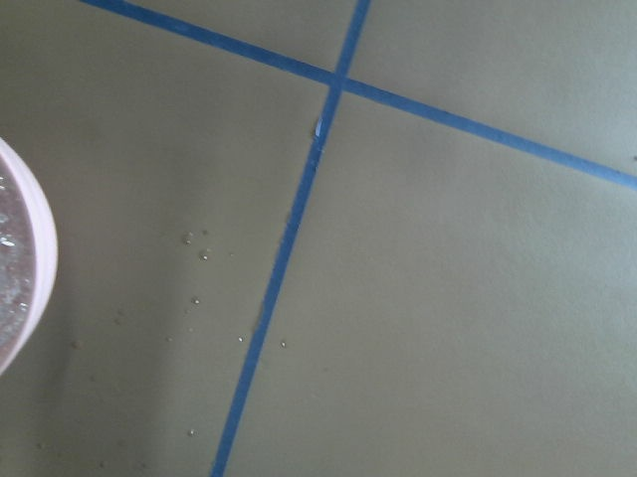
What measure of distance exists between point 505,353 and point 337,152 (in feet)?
0.722

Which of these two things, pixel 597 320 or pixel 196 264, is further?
pixel 597 320

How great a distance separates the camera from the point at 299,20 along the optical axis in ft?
1.117

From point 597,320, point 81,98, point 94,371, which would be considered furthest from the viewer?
point 597,320

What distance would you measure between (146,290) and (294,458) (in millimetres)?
181

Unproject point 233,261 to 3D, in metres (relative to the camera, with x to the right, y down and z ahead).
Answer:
(-0.066, 0.019, 0.354)

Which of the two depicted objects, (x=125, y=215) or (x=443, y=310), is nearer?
(x=125, y=215)

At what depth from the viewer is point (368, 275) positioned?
0.368 metres

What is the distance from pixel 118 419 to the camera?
35.6 centimetres

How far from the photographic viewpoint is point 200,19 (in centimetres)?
33.3

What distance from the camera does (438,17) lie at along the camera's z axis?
1.155ft

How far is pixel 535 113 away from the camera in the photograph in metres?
0.370

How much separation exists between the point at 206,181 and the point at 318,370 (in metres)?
0.174

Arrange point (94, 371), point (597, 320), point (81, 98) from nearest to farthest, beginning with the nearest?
point (81, 98) → point (94, 371) → point (597, 320)

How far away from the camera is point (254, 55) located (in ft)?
1.114

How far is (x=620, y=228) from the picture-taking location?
389 millimetres

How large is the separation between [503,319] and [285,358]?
18.4 centimetres

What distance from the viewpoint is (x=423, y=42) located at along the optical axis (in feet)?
1.158

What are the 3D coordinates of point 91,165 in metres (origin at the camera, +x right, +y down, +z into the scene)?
(-0.166, -0.052, 0.334)

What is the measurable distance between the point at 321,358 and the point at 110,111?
0.245 m

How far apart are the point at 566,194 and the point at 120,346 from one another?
0.376m

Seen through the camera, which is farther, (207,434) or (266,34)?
(207,434)

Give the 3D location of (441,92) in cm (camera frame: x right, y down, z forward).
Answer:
(9.5, -11.3, 35.9)
